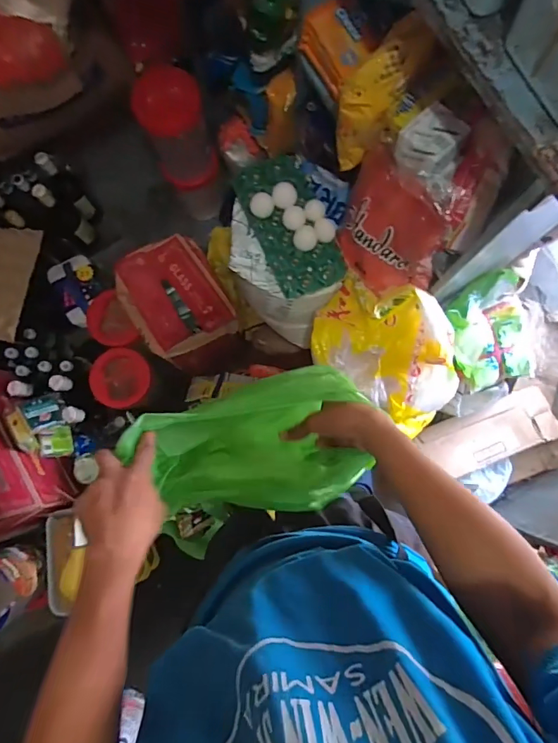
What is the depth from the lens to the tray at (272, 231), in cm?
87.5
